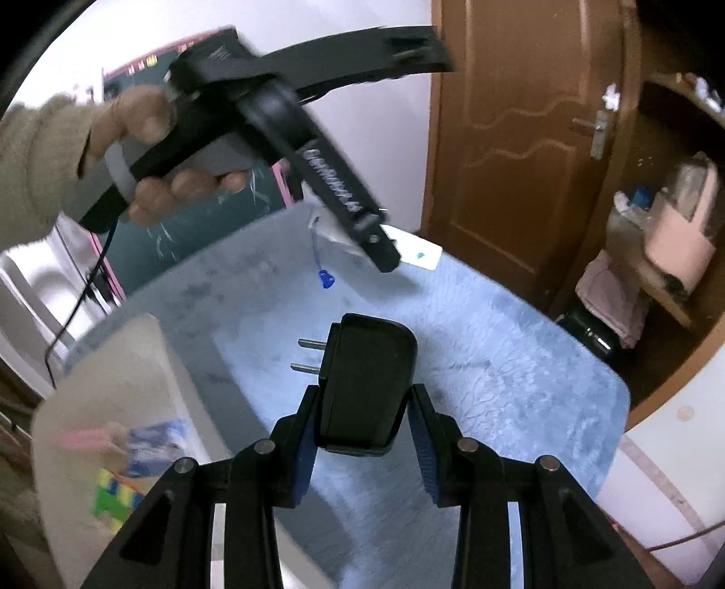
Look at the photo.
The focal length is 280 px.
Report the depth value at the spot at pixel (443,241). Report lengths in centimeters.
approximately 145.0 cm
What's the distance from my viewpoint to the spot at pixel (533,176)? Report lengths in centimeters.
approximately 85.4 cm
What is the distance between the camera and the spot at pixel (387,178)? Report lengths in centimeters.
approximately 114.9 cm
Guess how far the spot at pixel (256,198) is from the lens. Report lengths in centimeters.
approximately 58.9 cm
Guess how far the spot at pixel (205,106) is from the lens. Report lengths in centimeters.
approximately 7.3 cm
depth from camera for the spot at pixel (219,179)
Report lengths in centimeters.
approximately 12.8 cm
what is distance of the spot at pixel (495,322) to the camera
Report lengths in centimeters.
approximately 30.4 cm
